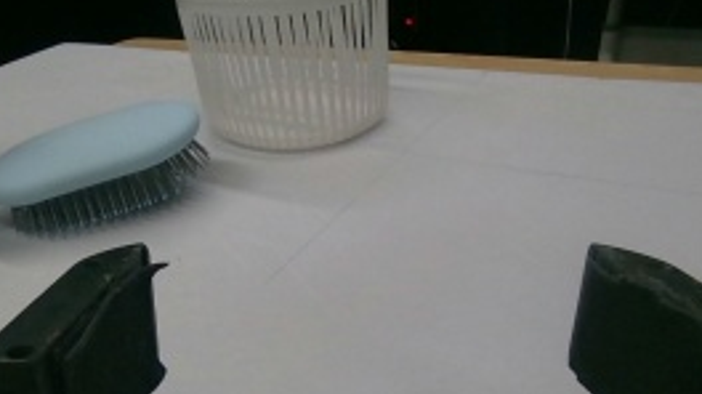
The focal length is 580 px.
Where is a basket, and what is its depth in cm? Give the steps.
Location: (283, 57)
Edges: (190, 47), (386, 47)
Size in the image = 386 - 190 = 196 px
Real size ≈ 11.5 cm
Distance = focal length · real size / size in the image = 580 · 11.5 / 196 = 34.0 cm
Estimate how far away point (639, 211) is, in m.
0.257
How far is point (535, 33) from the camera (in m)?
1.524
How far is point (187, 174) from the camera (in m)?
0.331
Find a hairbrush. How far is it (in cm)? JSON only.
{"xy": [1, 182], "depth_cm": 28.2}
